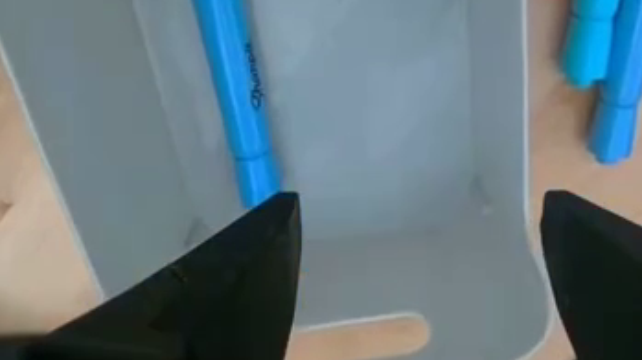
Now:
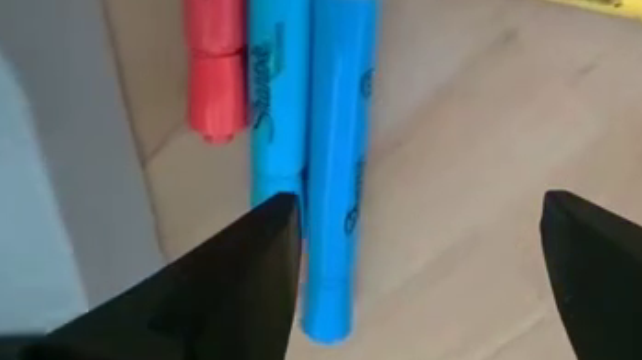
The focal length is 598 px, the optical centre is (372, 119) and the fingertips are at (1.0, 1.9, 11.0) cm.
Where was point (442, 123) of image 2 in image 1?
out of view
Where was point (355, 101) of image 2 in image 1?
out of view
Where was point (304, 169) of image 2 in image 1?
[616, 13]
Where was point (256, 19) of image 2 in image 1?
out of view
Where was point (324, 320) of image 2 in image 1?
[616, 142]
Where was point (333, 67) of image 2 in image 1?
out of view
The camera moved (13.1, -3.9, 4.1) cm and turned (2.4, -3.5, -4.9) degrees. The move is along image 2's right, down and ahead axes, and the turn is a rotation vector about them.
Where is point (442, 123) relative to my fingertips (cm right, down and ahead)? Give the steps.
Same point in image 1: out of view, so can't triangulate
Estimated depth ~ 18.7 cm
Right of the camera = (x - centre x) * depth / focal length = (442 - 372) * 18.7 / 598 = 2.2 cm
Down from the camera = (y - centre y) * depth / focal length = (123 - 119) * 18.7 / 598 = 0.1 cm
Offset = (right, down, depth) - fingertips = (2.2, 0.1, 18.7) - (1.0, 1.9, 11.0) = (1.2, -1.8, 7.7) cm
Would the fingertips close on that exact spot? no
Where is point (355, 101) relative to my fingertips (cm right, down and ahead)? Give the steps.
Same point in image 1: out of view, so can't triangulate
Estimated depth ~ 16.8 cm
Right of the camera = (x - centre x) * depth / focal length = (355 - 372) * 16.8 / 598 = -0.5 cm
Down from the camera = (y - centre y) * depth / focal length = (101 - 119) * 16.8 / 598 = -0.5 cm
Offset = (right, down, depth) - fingertips = (-0.5, -0.5, 16.8) - (1.0, 1.9, 11.0) = (-1.5, -2.4, 5.8) cm
Would the fingertips close on that exact spot? no
